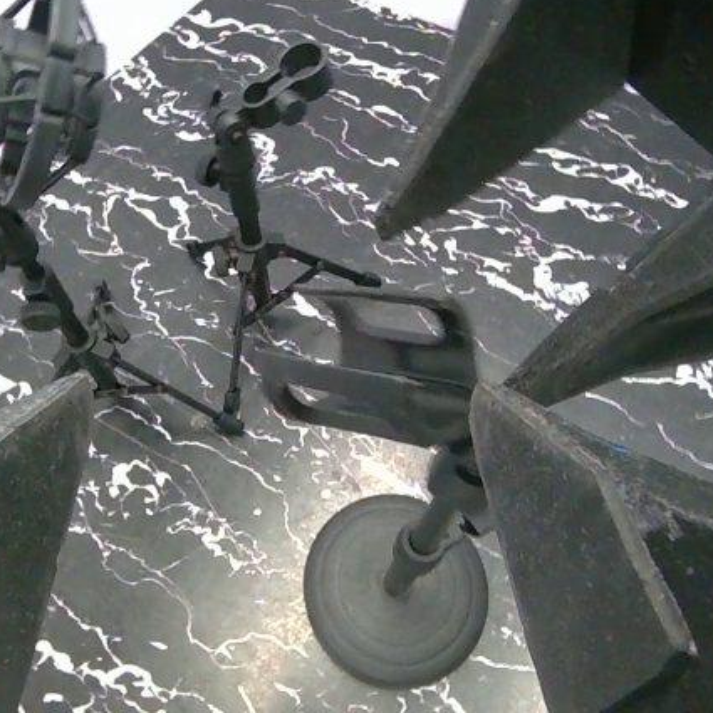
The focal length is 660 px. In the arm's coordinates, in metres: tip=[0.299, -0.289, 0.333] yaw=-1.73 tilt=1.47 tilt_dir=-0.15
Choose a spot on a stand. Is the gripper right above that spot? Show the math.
Stand: pixel (274, 99)
Spot straight below the gripper: (309, 626)
Error right in the picture ≈ -0.013 m
Error up in the picture ≈ 0.231 m
Picture right, in the arm's axes = (cos(yaw), sin(yaw)) = (cos(-1.73), sin(-1.73)) = (-0.159, -0.987)
Picture up, in the arm's axes = (-sin(yaw), cos(yaw)) = (0.987, -0.159)
Move = error right × picture right + error up × picture up = -0.013 × (-0.159, -0.987) + 0.231 × (0.987, -0.159) = (0.230, -0.024) m
Target = tip + move = (0.299, -0.289) + (0.230, -0.024) = (0.529, -0.313) m
Length of the move = √(0.230² + (-0.024)²) = 0.231 m
Lined up (within 0.02 m)? 0.231 ≥ 0.02, so no
